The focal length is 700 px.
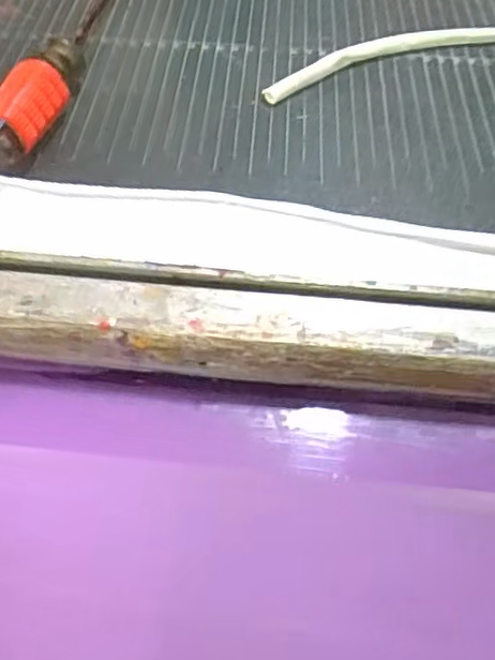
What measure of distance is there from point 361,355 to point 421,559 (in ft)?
0.251

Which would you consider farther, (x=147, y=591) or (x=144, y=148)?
(x=144, y=148)

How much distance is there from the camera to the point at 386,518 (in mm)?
266

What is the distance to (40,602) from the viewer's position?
24.7cm

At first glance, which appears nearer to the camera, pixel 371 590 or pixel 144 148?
pixel 371 590

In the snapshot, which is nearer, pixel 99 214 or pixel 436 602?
pixel 436 602

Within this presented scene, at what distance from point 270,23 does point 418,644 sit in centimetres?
39.6

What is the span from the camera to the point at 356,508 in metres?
0.267

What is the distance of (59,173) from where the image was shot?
0.372 meters

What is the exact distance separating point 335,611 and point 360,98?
305 mm

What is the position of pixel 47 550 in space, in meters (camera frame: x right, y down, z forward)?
(-0.072, 0.078, 0.256)

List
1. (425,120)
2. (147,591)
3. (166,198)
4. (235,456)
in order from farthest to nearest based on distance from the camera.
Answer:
1. (425,120)
2. (166,198)
3. (235,456)
4. (147,591)

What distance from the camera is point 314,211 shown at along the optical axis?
1.181 ft

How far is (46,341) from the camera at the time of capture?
0.293m

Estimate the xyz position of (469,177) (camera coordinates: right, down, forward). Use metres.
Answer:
(0.124, -0.086, 0.389)

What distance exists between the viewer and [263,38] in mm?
464

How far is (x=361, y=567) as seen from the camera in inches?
10.14

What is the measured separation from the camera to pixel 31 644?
0.784ft

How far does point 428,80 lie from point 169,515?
0.325m

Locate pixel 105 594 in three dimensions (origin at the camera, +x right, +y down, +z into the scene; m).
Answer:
(-0.049, 0.090, 0.249)

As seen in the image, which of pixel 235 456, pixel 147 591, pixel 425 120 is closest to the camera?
pixel 147 591

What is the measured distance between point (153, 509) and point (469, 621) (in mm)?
115

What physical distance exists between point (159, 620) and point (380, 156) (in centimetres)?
27.0
